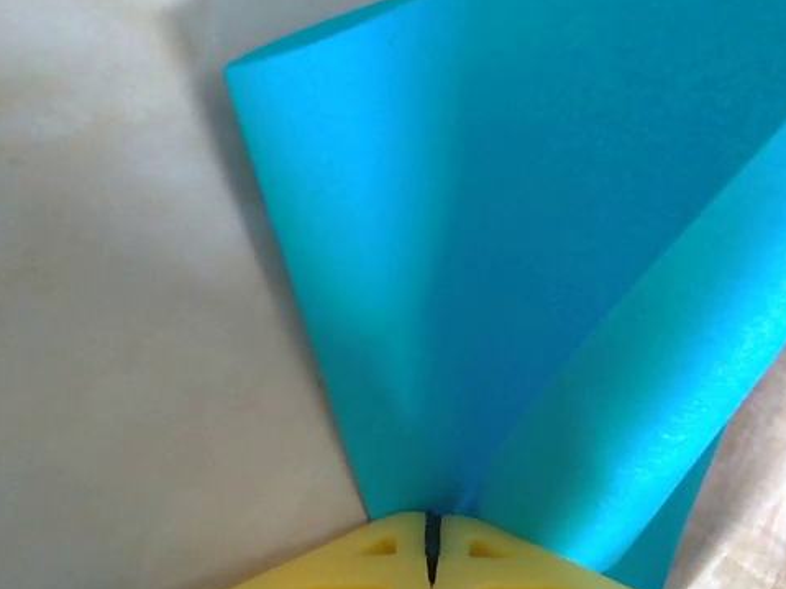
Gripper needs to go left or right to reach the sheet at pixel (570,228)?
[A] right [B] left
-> [A]
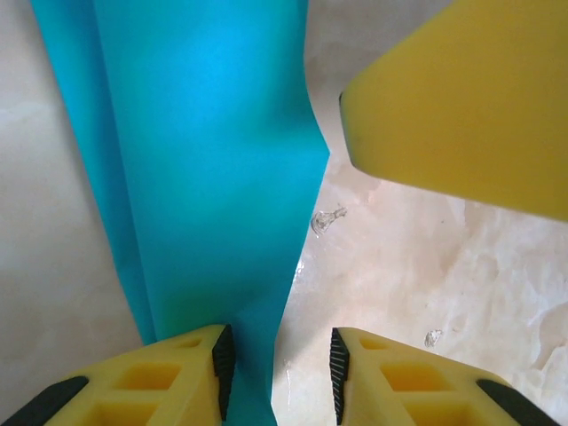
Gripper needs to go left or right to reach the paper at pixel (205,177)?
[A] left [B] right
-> [A]
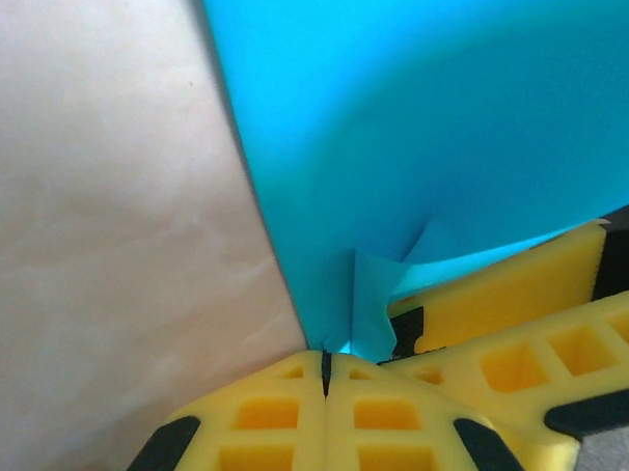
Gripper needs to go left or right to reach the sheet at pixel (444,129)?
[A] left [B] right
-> [B]
